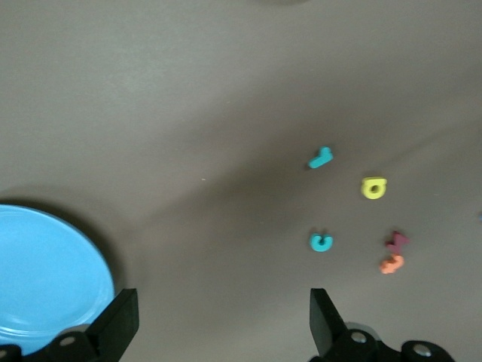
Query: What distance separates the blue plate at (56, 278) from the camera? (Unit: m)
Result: 0.327 meters
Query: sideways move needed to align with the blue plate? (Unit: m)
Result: 0.202 meters left
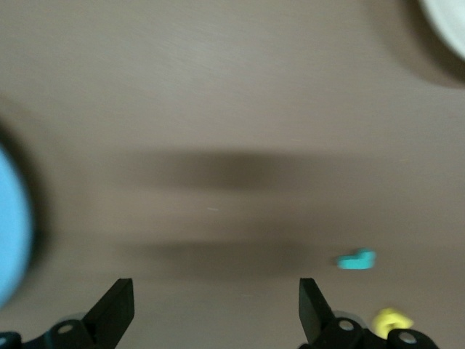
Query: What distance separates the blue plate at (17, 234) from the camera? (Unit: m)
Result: 0.210 meters
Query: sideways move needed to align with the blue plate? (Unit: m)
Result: 0.154 meters left
